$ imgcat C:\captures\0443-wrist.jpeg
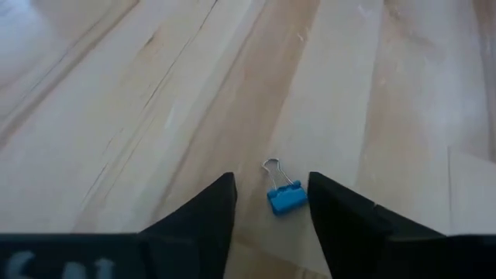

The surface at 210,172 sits 9.7 cm from the camera.
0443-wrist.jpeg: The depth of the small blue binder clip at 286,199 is 9.4 cm.
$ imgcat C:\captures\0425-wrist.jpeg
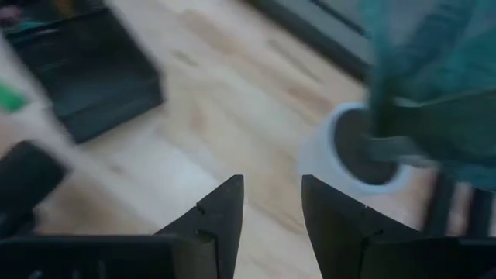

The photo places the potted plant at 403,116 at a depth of 14.4 cm.
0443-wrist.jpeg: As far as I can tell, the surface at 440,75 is 12.6 cm from the camera.
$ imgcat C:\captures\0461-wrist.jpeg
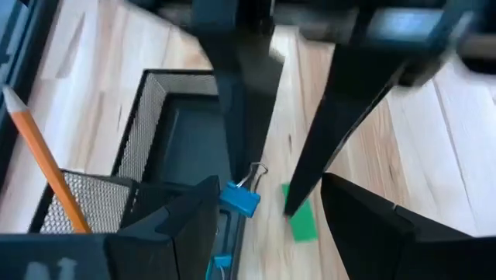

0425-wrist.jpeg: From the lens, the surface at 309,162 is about 26.8 cm away.
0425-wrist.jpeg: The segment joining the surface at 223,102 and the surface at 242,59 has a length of 7.4 cm.
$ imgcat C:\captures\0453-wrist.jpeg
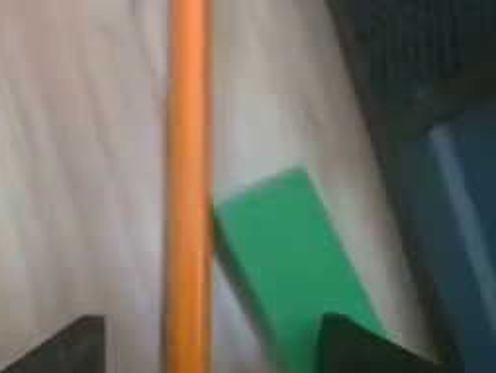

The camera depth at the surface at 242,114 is 12.6 cm.
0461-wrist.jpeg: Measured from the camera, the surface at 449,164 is 21.0 cm away.
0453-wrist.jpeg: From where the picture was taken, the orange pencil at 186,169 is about 11.6 cm away.
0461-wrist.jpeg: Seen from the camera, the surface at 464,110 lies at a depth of 22.3 cm.
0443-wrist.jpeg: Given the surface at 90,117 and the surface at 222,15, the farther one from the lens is the surface at 222,15.
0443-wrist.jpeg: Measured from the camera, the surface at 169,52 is 12.3 cm away.
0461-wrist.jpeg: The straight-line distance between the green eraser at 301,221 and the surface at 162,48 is 24.7 cm.
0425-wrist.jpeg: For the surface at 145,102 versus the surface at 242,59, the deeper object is the surface at 242,59.
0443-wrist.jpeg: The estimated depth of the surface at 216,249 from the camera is 7.4 cm.
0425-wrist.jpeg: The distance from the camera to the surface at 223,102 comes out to 31.1 cm.
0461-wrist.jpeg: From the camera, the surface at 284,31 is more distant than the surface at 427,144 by 6.2 cm.
